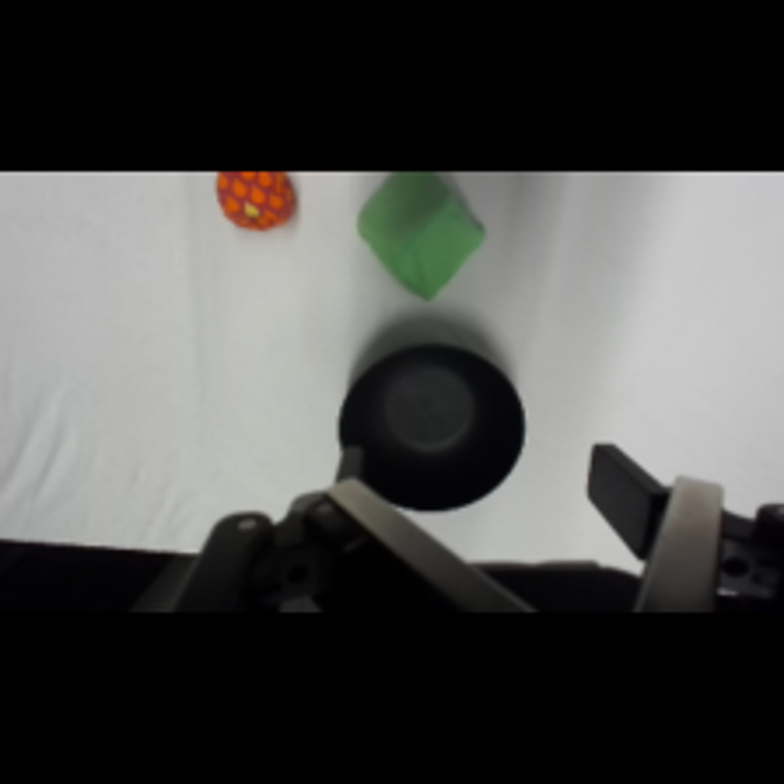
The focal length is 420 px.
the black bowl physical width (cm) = 18
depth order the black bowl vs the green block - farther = black bowl
